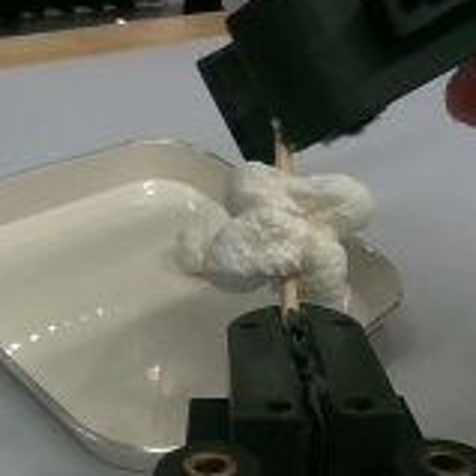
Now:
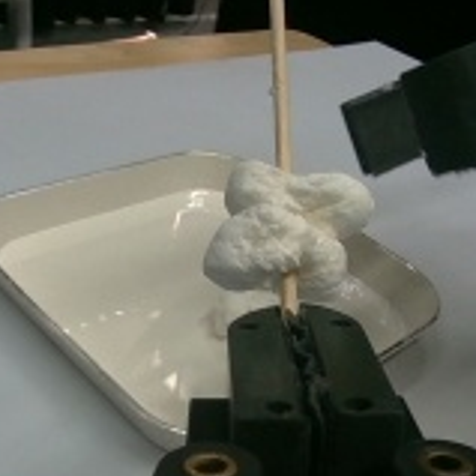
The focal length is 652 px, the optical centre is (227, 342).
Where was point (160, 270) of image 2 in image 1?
[107, 269]
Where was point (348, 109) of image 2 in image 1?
moved
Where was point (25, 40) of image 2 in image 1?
out of view
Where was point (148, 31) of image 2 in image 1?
[118, 18]
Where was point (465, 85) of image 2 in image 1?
moved
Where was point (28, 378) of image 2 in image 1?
out of view
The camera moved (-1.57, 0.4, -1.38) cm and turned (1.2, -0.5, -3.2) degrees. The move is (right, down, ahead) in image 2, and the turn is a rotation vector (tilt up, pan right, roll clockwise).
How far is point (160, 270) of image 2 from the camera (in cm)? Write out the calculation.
Match in image 1: (107, 269)
Lens distortion: small
With the camera's turn undone = (107, 269) rotated by (-1.2, 0.5, 3.2) degrees = (117, 276)
Shift in x = 117 − 160 = -43 px
Pixels from centre = 117 − 227 = -110 px
Depth = (focal length × move right − pixels from centre × move ahead) ÷ shift = (652 × (-1.57) − (-110) × (-1.38)) ÷ (-43) = (-1023.64 − 151.8) ÷ (-43) = -1175.44 ÷ (-43) = 27.3 cm
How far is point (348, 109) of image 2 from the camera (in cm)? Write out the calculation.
Match in image 1: it moved, so can't triangulate
Depth ≈ 19.7 cm
